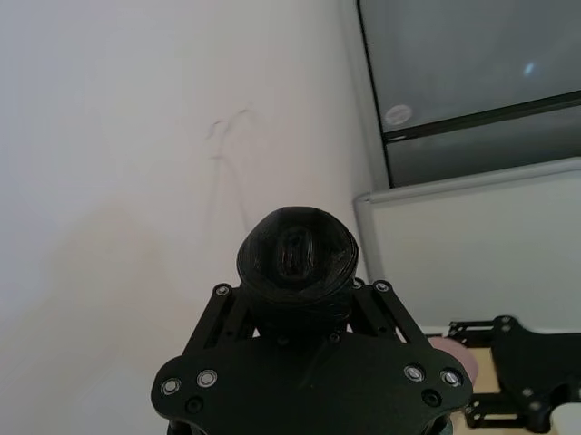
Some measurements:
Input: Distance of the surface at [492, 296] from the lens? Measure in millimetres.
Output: 800 mm
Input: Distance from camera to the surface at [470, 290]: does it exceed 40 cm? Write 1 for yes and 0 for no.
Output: 1
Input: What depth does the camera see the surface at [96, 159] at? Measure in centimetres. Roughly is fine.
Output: 20 cm
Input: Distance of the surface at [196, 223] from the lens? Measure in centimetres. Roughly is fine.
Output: 28 cm
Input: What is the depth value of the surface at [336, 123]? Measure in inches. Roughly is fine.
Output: 28 in
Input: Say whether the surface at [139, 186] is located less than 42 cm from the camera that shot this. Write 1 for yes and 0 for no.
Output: 1
